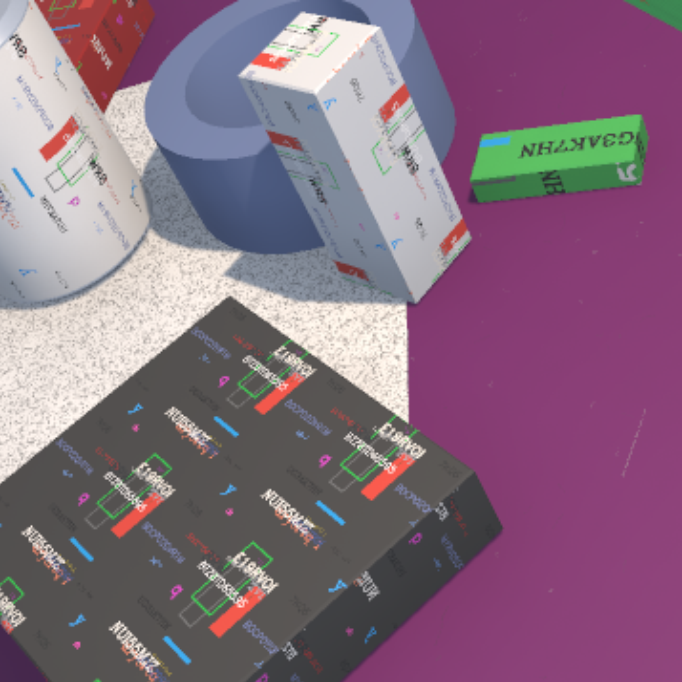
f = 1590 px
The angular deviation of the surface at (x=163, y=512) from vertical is 90°.
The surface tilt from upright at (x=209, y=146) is 90°.
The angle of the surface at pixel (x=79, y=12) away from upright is 90°.
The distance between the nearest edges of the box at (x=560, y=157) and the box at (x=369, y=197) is 0.017 m.
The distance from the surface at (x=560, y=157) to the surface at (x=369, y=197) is 0.081 m.
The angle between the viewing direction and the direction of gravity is 49°.
